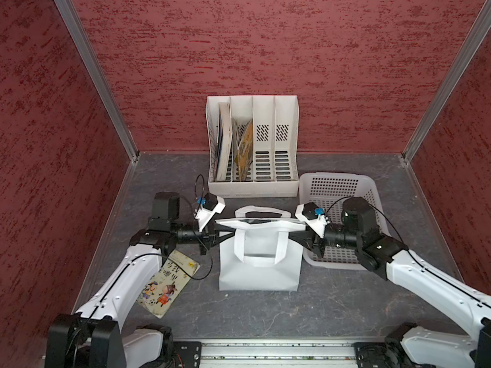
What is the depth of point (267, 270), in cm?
77.4
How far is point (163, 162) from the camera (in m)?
1.200
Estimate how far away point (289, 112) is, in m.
1.084
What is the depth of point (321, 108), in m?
1.092
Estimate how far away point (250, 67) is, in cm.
95.8
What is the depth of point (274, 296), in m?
0.856
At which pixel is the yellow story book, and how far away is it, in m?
(243, 134), 0.967 m
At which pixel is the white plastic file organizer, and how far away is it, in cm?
(249, 139), 104.1 cm
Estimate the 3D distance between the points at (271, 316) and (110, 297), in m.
0.497
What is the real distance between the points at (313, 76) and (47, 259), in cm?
96.4
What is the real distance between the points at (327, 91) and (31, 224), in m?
0.973
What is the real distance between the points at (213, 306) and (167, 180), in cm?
53.2
